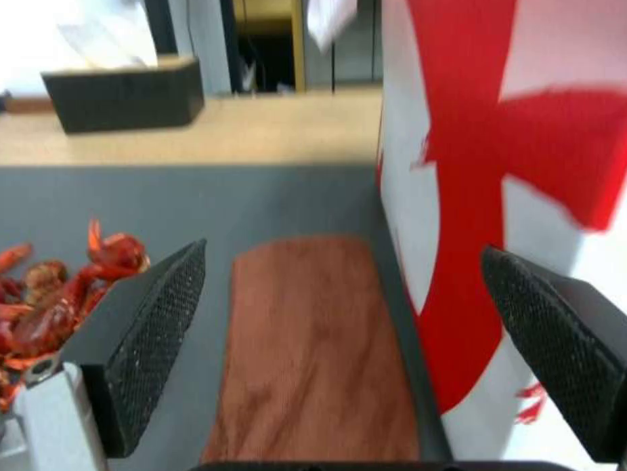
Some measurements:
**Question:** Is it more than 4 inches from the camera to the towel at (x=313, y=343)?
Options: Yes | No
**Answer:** Yes

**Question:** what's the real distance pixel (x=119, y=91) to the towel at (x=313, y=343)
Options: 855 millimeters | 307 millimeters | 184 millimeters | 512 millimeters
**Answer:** 512 millimeters

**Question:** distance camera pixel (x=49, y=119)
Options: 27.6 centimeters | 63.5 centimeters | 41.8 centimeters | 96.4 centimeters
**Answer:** 63.5 centimeters

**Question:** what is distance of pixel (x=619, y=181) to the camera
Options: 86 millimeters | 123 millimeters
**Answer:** 86 millimeters

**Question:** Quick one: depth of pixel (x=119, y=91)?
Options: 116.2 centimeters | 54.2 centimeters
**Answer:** 54.2 centimeters

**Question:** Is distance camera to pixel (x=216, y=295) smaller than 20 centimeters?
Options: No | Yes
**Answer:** No

